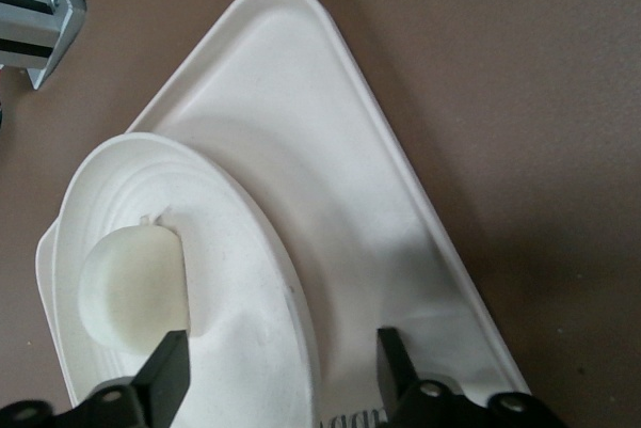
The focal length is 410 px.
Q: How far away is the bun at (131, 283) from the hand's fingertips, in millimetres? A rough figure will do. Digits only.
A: 79
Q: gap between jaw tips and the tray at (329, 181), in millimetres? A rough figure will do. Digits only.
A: 67
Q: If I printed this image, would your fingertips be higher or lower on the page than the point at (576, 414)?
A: higher
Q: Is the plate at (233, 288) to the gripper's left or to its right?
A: left
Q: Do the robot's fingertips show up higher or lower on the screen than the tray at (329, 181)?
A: lower
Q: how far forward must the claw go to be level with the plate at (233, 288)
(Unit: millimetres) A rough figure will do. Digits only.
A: 40
